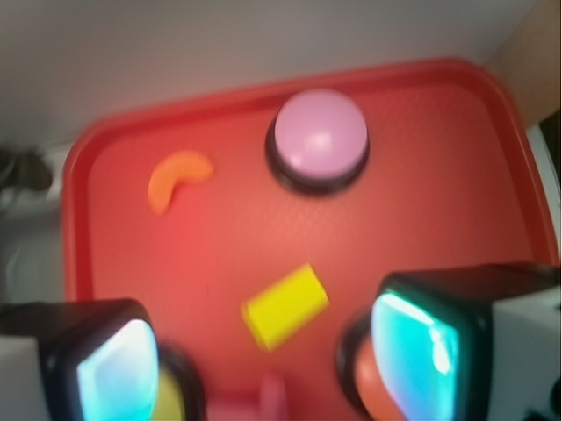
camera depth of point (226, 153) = 26 centimetres
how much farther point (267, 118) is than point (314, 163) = 5 centimetres
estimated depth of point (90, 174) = 27 centimetres
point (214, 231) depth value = 25 centimetres
